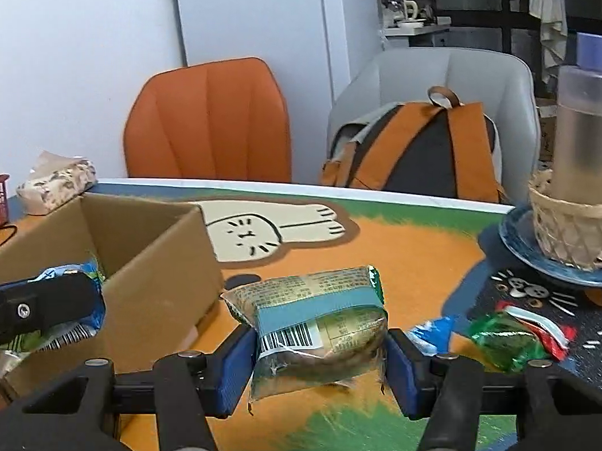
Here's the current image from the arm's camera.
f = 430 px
If a tool sweeps the green-and-red candy pack at pixel x=515, y=333 rightward in the camera image, does the green-and-red candy pack at pixel x=515, y=333 get closer to the cake pack at pixel x=317, y=319?
no

To shift a zoomed-in viewing window from the cake pack at pixel x=317, y=319 over to the green-and-red candy pack at pixel x=515, y=333, would the window move right or left?
right

Reading the photo right to left like a line of Arabic text, do you come to the blue packet at pixel x=432, y=330 before or after the photo's centre?
before

If the two objects were slid sideways until they lined up along the camera's line of sight, which would block the other from view, the cake pack at pixel x=317, y=319 or the green-and-red candy pack at pixel x=515, y=333?
the cake pack

If a marble started at the blue packet at pixel x=432, y=330 and rolled straight toward the right edge of the photo, would it cross the photo's centre line?
no

Pulled directly away from the camera, would the green-and-red candy pack at pixel x=515, y=333 lead the way ahead of the cake pack at pixel x=317, y=319?
yes

